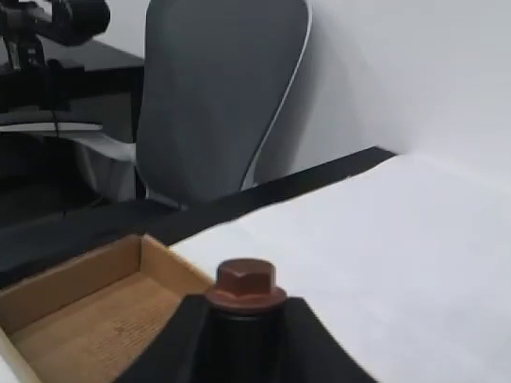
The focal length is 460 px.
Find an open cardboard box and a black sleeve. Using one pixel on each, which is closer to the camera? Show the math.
Open cardboard box: pixel (79, 316), depth: about 41.1 cm
Black sleeve: pixel (240, 378), depth: about 10.6 cm
Comparison: 10.6 < 41.1
Answer: black sleeve
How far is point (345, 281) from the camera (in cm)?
47.4
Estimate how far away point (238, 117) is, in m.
0.890
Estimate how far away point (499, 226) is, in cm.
59.0
